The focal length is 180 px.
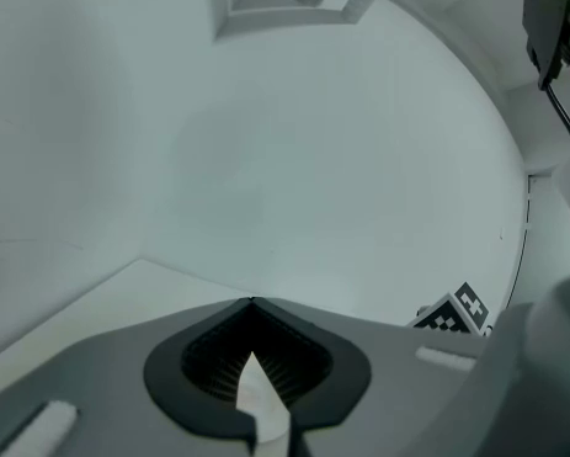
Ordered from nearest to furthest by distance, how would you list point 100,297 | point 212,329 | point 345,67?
point 212,329 → point 100,297 → point 345,67

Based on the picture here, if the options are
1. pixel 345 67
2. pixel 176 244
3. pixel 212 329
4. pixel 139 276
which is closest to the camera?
pixel 212 329

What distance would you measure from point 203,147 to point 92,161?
34.0 centimetres

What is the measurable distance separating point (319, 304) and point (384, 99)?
868mm

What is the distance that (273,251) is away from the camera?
0.60 meters

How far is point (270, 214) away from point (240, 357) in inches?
19.72

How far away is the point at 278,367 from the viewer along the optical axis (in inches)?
3.49

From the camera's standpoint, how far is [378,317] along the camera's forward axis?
76.1cm

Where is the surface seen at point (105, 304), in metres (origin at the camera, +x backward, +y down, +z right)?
(-0.257, 0.164, -0.348)

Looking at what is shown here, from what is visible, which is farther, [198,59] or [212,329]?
[198,59]

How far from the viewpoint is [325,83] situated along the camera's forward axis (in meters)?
0.57

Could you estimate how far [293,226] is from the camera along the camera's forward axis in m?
0.61

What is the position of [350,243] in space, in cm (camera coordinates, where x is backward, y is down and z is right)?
(-67.1, 5.5, 23.7)

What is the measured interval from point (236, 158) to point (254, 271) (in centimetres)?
36.8

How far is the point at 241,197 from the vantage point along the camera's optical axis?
1.824ft

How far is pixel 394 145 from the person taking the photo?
2.220 ft

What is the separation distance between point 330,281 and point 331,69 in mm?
804

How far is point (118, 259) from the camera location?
372 mm

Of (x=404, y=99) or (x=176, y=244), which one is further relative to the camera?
(x=404, y=99)

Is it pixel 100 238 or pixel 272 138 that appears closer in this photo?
pixel 100 238

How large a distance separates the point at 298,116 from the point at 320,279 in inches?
22.39

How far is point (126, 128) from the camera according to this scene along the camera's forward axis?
0.857 ft

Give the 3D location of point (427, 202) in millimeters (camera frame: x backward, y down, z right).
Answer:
(-758, -105, 657)
